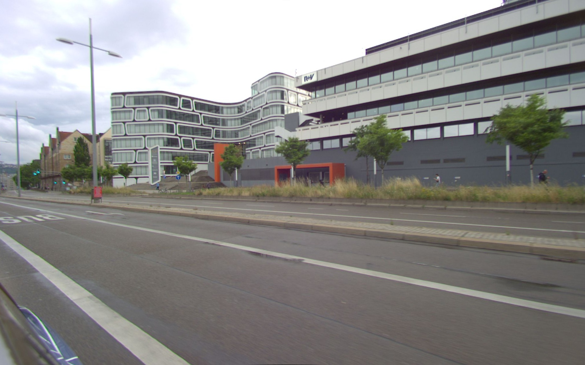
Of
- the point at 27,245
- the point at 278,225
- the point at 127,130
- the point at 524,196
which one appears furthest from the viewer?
the point at 127,130

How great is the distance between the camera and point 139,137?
78.7 metres

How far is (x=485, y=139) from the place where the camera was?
113 feet

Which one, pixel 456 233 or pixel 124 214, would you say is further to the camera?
pixel 124 214

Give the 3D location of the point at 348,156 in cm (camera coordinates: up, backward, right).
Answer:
(366, -4602, 913)

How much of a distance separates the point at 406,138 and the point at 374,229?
17.0 m

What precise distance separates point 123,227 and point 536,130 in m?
20.4

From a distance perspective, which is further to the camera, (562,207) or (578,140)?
(578,140)

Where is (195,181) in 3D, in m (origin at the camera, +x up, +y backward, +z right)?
(0.03, -64.14, -19.56)

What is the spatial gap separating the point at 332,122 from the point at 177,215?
34.8m

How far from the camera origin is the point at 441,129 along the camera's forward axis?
1473 inches

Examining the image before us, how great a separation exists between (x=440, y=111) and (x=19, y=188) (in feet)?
202

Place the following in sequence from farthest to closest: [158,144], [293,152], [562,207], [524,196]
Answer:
[158,144]
[293,152]
[524,196]
[562,207]

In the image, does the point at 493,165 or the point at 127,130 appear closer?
the point at 493,165

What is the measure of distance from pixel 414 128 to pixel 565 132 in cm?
2536

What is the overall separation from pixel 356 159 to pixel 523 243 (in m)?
33.9

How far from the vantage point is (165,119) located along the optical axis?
259 ft

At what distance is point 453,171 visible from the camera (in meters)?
36.6

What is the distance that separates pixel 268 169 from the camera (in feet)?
187

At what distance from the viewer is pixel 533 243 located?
5968mm

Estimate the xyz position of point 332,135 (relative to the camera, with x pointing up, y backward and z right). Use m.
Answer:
(6.79, -45.74, 6.78)

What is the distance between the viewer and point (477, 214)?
13991 millimetres

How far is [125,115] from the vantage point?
7902 cm
